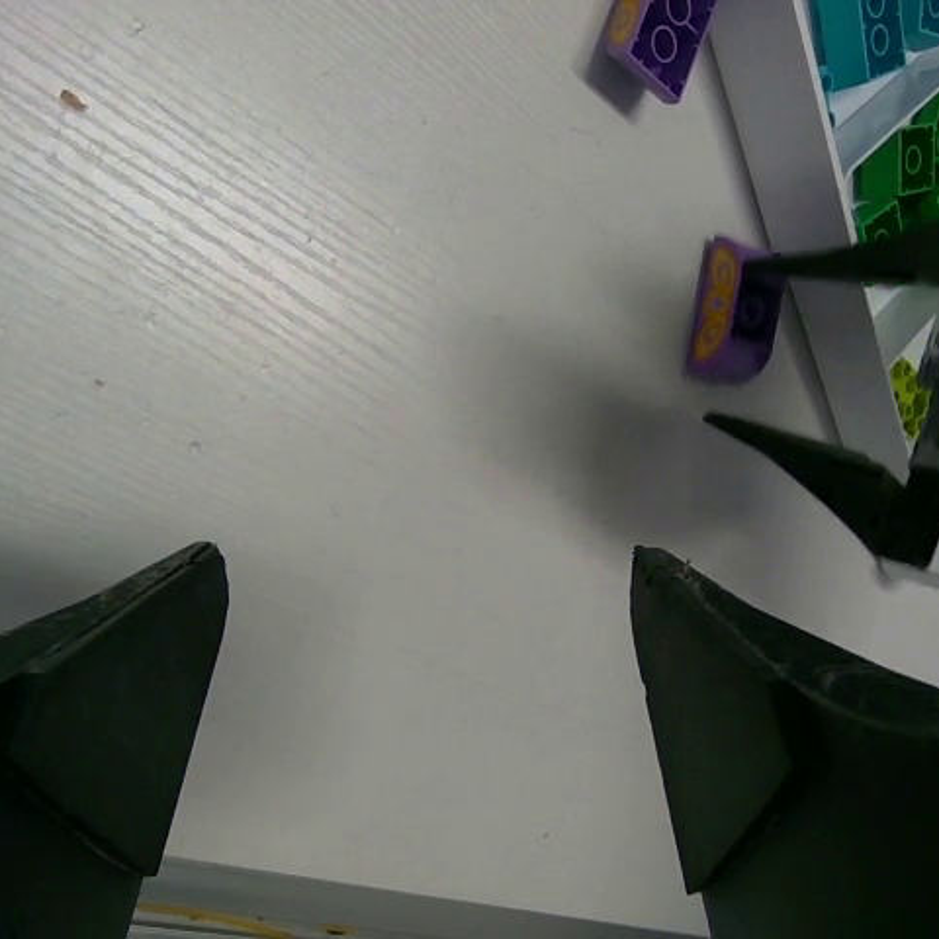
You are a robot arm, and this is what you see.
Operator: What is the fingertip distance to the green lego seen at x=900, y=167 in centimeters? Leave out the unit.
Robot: 35.2
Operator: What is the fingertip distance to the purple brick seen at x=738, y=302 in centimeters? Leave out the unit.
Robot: 24.4
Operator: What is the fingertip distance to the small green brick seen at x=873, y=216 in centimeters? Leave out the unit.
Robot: 33.1
